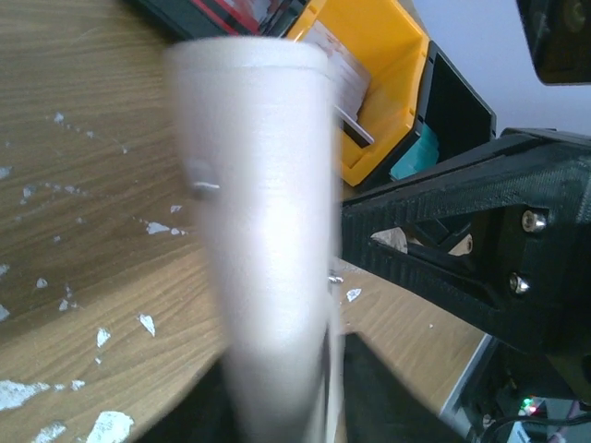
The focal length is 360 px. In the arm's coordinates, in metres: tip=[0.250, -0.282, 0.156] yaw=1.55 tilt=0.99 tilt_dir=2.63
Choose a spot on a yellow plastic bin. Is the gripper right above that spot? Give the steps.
Yellow plastic bin: pixel (376, 29)
Where the gripper would land: (297, 355)
Error right in the picture ≈ 0.163 m
Error up in the picture ≈ 0.316 m
Picture right, in the arm's axes = (cos(yaw), sin(yaw)) = (cos(1.55), sin(1.55)) = (0.021, 1.000)
Picture up, in the arm's axes = (-sin(yaw), cos(yaw)) = (-1.000, 0.021)
Move = error right * picture right + error up * picture up = 0.163 * (0.021, 1.000) + 0.316 * (-1.000, 0.021) = (-0.313, 0.170) m
Goal = tip + move = (0.250, -0.282) + (-0.313, 0.170) = (-0.063, -0.112) m
Length of the move = sqrt((-0.313)^2 + 0.170^2) = 0.356 m
Lined up (within 0.02 m)? 0.356 >= 0.02, so no
